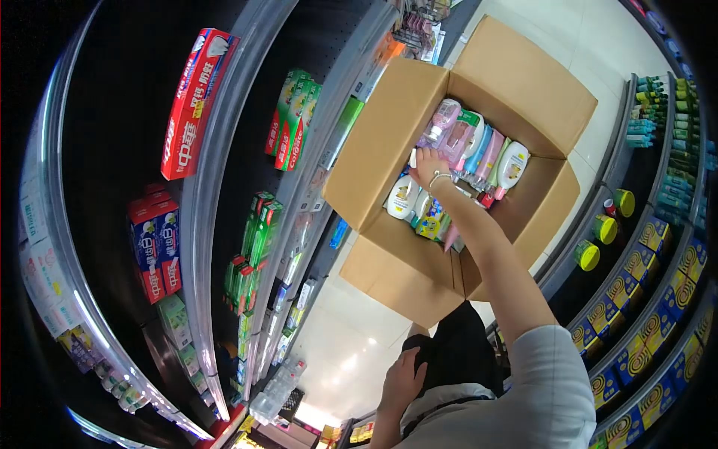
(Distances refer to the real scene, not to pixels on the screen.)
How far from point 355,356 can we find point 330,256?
16.426 ft

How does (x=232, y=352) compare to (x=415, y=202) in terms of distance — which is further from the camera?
(x=232, y=352)

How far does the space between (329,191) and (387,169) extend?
16.8 centimetres

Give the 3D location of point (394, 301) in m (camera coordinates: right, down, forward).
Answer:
(0.057, 0.190, 0.562)

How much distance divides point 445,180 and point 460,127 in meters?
0.17

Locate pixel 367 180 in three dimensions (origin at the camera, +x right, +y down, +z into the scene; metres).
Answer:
(-0.011, -0.093, 0.461)

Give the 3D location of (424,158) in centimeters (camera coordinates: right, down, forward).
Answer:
(12.2, -16.1, 51.9)

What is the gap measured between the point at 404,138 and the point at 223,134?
317mm

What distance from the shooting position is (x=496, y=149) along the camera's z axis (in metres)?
0.55

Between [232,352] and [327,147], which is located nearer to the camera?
[327,147]

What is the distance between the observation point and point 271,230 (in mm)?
557

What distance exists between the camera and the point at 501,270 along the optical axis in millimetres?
264

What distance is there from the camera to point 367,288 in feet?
1.89

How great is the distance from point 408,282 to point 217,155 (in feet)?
1.50

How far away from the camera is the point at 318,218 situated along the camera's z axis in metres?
0.87

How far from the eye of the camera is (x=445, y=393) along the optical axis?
15.10 inches

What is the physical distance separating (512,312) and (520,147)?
490 millimetres

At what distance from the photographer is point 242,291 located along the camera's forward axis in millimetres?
587

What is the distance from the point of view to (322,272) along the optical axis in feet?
4.43

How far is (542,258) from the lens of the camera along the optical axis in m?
1.07
